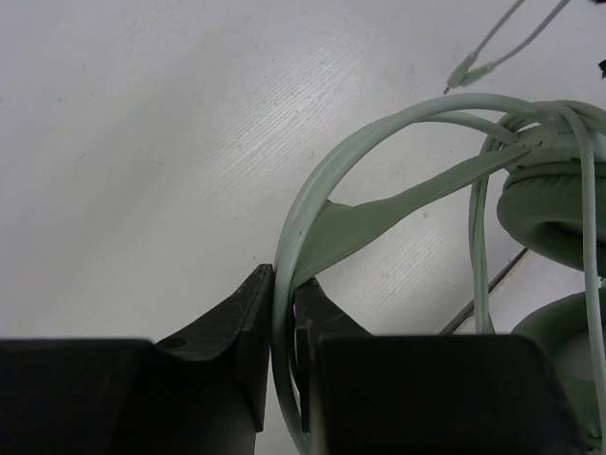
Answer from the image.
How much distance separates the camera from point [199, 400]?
It's about 5.3cm away.

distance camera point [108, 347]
It's roughly 3.4cm from the lens.

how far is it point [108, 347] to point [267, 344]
The distance is about 9.3cm.

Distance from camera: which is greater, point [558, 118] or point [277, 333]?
Point [558, 118], by depth.

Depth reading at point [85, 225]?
The camera is 40.2cm from point [85, 225].

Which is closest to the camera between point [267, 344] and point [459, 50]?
It looks like point [267, 344] is nearer.

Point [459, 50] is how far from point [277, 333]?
Roughly 45.9cm.

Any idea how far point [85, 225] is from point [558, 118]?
Estimated: 42.3cm.

